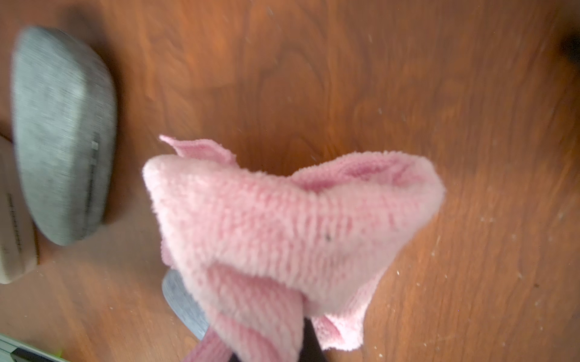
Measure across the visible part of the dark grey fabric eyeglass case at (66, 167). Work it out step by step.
Real size ≈ 15.2 cm
Opposite edges: (60, 31), (70, 243)
Size in the image = sqrt((70 - 60)^2 + (243 - 31)^2) = 212 px
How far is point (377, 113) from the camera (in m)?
0.109
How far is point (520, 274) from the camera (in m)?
0.115
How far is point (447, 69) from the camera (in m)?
0.096
